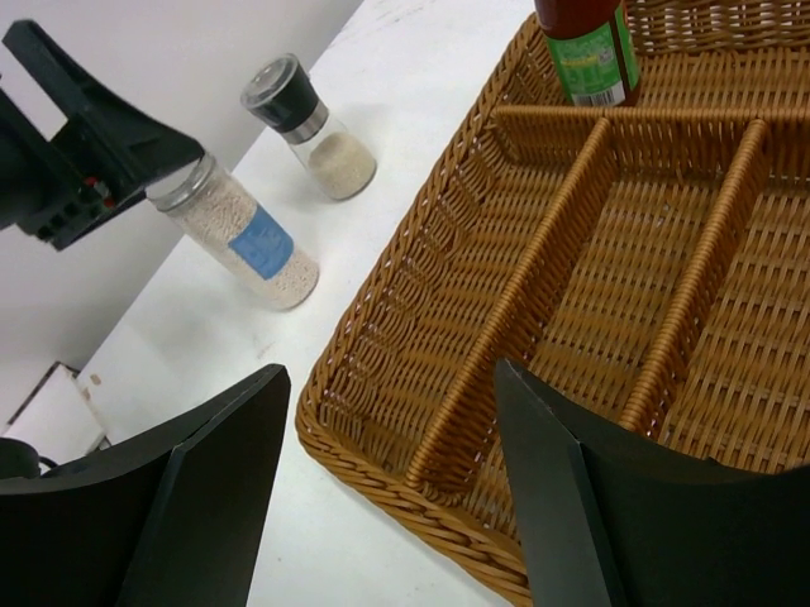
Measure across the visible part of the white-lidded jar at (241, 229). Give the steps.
Physical size: about 5.9 cm
Edge pixels: (213, 257), (263, 208)
Apparent size = sqrt((263 - 213)^2 + (257 - 208)^2) = 70 px
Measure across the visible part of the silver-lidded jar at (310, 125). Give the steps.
Physical size: about 13.8 cm
Edge pixels: (259, 71), (366, 184)
Apparent size = sqrt((366 - 259)^2 + (184 - 71)^2) = 156 px
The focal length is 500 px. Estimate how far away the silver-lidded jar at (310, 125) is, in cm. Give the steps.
Depth = focal length * physical size / apparent size = 500 * 13.8 / 156 = 44.2 cm
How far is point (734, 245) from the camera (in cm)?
27.1
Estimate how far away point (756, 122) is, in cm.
25.5
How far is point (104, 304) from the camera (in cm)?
67.4
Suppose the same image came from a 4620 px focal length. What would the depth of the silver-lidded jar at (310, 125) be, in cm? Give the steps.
Depth = focal length * physical size / apparent size = 4620 * 13.8 / 156 = 408.7 cm
